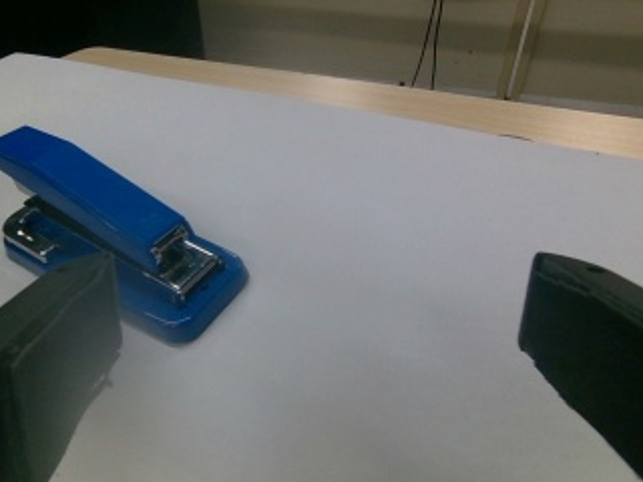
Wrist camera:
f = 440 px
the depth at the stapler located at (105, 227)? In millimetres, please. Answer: 172 mm
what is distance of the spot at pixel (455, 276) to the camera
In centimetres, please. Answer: 19.8 cm
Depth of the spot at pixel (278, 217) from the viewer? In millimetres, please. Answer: 233 mm
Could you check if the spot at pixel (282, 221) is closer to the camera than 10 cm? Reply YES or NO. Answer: NO
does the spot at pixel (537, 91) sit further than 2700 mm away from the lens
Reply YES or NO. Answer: NO
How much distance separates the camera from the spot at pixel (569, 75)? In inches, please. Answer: 49.0 in
